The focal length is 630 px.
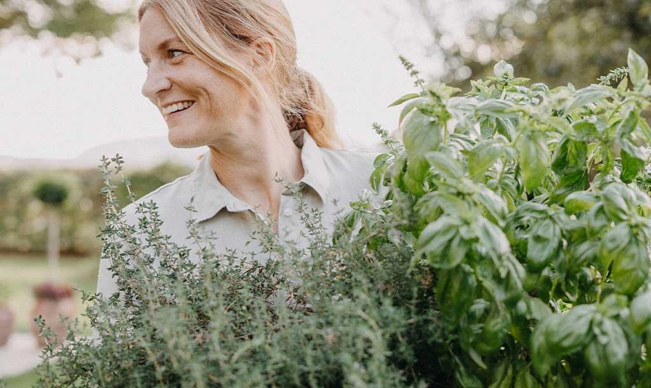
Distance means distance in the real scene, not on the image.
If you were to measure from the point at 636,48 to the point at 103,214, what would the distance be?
15.9 ft

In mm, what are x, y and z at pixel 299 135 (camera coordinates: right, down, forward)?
(-75, -170, 1838)

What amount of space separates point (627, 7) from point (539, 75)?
85 cm

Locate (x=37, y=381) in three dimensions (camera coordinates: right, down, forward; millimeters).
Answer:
(-422, 276, 929)

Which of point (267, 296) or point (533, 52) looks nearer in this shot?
point (267, 296)

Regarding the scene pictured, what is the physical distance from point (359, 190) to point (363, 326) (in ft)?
3.11

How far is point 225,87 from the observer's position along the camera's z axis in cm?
152

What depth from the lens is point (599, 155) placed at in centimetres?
96

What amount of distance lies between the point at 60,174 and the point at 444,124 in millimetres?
8494

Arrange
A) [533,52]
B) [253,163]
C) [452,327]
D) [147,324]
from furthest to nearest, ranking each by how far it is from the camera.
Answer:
1. [533,52]
2. [253,163]
3. [147,324]
4. [452,327]

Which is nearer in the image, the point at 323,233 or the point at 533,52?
the point at 323,233

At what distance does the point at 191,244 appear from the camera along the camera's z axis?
1.57 m

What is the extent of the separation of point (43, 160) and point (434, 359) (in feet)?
29.6

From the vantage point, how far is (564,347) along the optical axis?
27.6 inches

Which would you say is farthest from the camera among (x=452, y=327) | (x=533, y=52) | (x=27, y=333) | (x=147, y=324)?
(x=27, y=333)

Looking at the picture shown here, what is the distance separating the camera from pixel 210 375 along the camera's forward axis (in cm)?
76

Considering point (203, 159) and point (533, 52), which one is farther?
point (533, 52)

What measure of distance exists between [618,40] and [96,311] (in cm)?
514

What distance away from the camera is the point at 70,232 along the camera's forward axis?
9.15 meters

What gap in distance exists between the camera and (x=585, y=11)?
5.40 m

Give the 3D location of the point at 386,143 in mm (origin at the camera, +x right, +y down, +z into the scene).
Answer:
(109, -89, 1130)

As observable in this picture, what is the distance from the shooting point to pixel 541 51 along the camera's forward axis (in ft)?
18.0

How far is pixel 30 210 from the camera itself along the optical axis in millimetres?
8797
